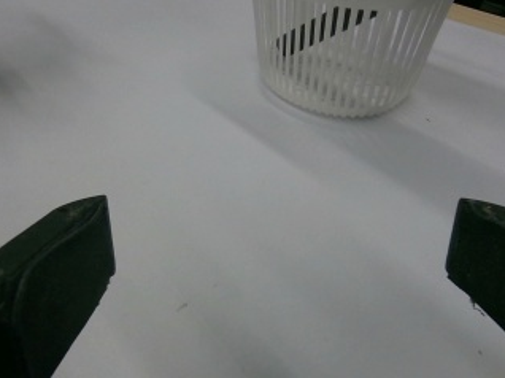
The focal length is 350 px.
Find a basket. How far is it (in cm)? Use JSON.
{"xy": [346, 61], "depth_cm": 22.1}
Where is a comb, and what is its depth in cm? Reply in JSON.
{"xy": [319, 29], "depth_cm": 21.5}
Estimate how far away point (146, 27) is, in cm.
37.5
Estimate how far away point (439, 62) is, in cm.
30.8
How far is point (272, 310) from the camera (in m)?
0.171
